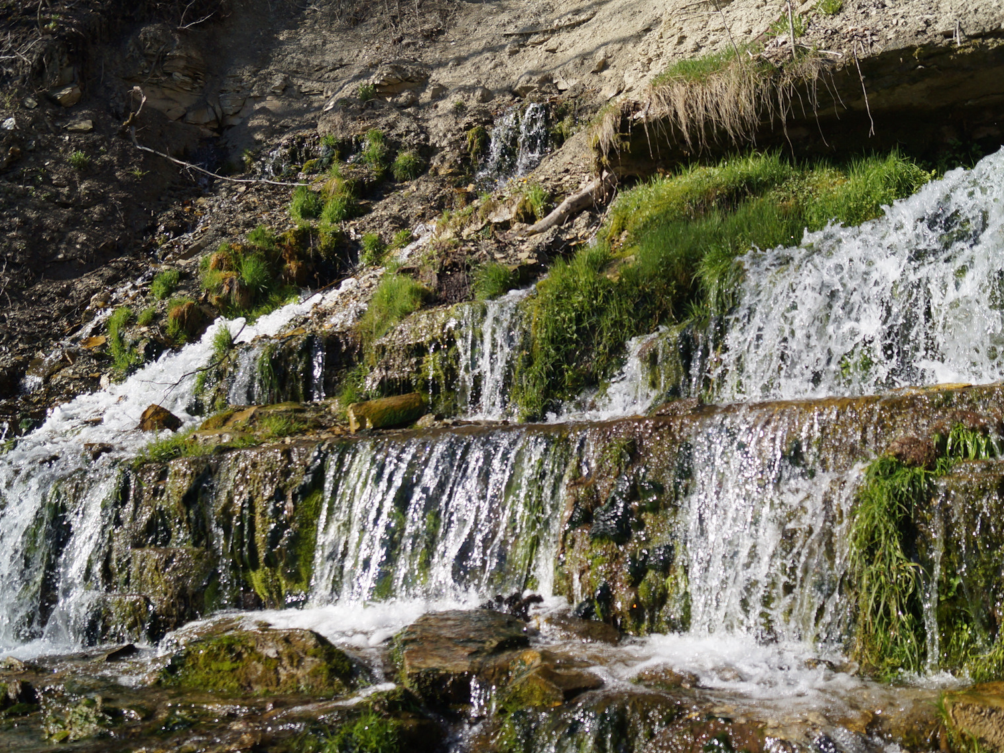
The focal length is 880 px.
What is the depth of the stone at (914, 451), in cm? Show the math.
Endpoints: (887, 447), (936, 457)
Real span: about 26.9 cm
Span in the image = sqrt((936 - 887)^2 + (457 - 447)^2) = 50 px
Depth = focal length * real span / span in the image = 880 * 26.9 / 50 = 473.4 cm
